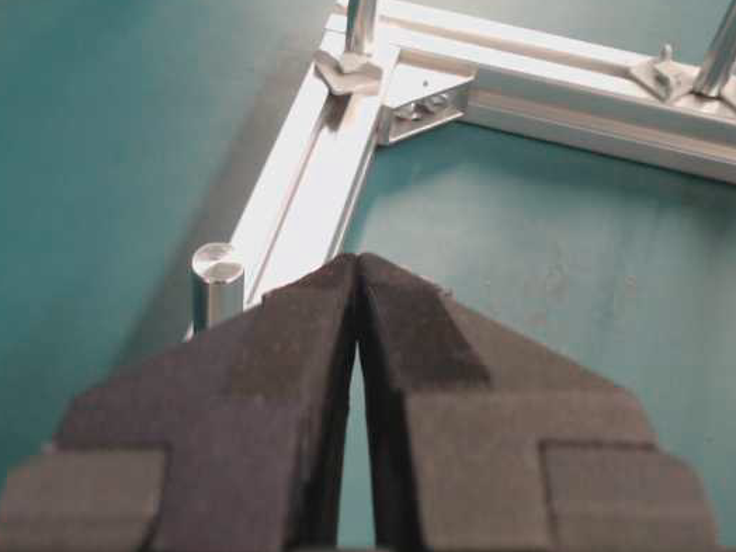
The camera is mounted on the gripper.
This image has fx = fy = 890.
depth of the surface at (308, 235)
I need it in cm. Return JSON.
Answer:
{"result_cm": 28.1}
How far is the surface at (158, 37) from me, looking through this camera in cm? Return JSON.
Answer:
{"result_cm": 37.8}
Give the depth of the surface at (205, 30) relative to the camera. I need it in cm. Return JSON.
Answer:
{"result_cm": 38.5}
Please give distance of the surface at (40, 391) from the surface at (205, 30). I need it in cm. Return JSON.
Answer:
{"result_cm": 32.0}
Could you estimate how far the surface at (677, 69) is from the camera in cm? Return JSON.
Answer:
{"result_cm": 35.1}
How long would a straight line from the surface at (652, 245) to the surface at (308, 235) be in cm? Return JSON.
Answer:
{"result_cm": 13.3}
